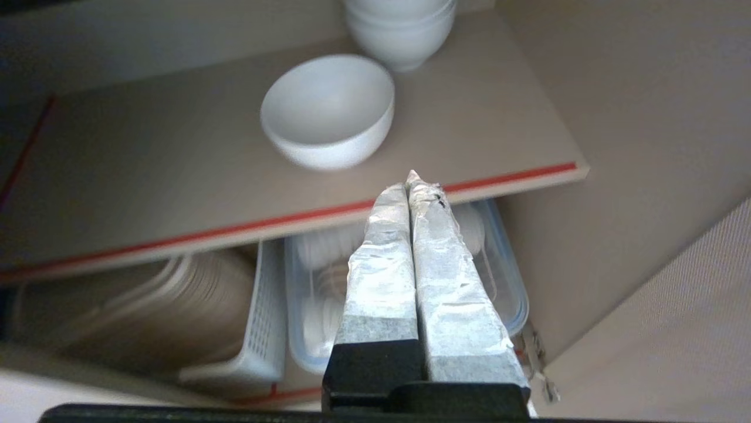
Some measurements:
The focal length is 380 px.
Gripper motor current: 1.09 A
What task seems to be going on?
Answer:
The gripper seems to be picking up or putting away bowls in a cupboard.
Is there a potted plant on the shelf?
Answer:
No, there isn't.
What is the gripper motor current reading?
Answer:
The gripper motor current is 1.09 A.
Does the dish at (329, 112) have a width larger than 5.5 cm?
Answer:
yep
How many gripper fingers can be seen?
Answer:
There are two gripper fingers.
